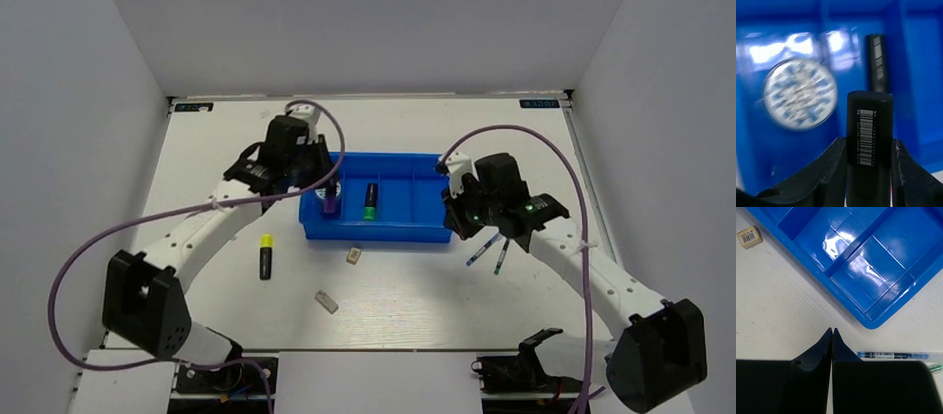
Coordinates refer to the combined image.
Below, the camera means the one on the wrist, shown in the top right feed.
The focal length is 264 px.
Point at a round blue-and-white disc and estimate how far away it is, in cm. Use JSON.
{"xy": [800, 92], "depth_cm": 22.8}
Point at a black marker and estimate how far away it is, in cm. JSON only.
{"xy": [877, 62], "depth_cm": 31.1}
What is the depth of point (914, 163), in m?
0.104
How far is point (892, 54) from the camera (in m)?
0.314
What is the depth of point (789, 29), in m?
0.289
